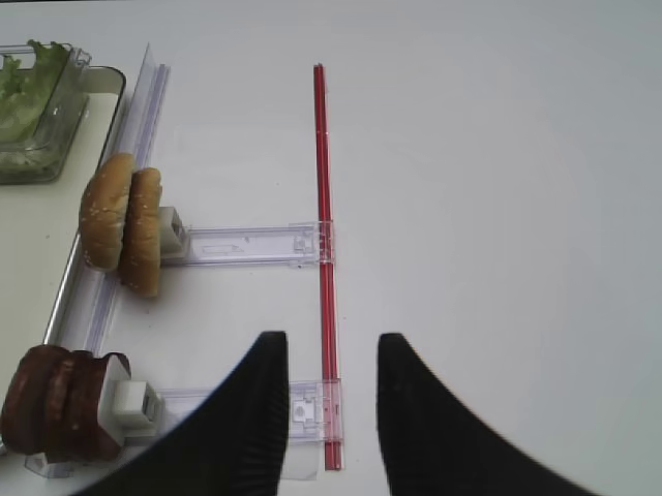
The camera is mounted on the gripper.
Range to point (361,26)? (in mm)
583 mm
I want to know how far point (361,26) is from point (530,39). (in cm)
19.0 cm
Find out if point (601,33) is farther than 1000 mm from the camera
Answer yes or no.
no
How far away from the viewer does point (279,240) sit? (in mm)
407 mm
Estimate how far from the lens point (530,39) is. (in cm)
57.0 cm
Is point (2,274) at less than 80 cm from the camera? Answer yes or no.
yes
